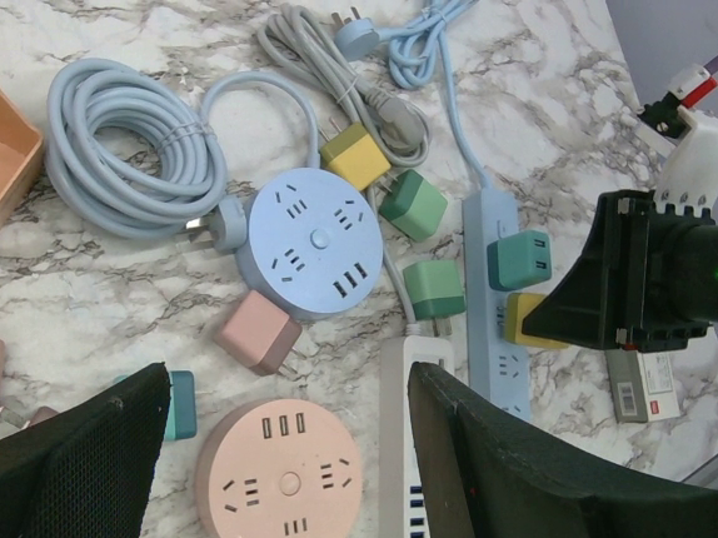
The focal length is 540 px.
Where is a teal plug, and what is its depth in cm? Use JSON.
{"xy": [518, 255], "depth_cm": 43.2}
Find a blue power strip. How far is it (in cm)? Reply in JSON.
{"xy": [499, 365], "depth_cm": 44.8}
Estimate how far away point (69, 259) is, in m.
0.34
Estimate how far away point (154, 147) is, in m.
0.36
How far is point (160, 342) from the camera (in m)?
0.35
